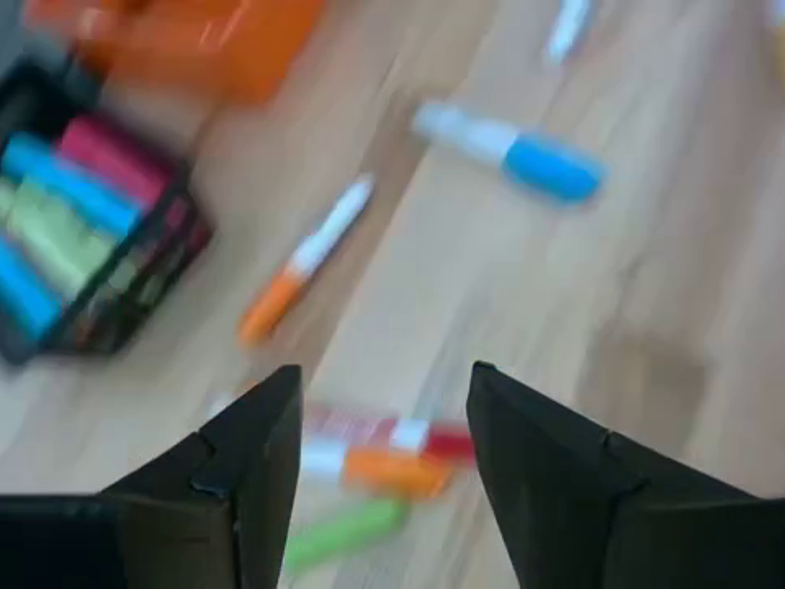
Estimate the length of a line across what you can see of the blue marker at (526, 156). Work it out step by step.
Real size ~ 8.6 cm
Edge pixels: (422, 105), (596, 190)
Size in pixels = sqrt((596 - 422)**2 + (190 - 105)**2) = 194 px
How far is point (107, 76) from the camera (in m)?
0.336
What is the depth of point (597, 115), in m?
0.223
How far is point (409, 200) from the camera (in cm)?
23.7
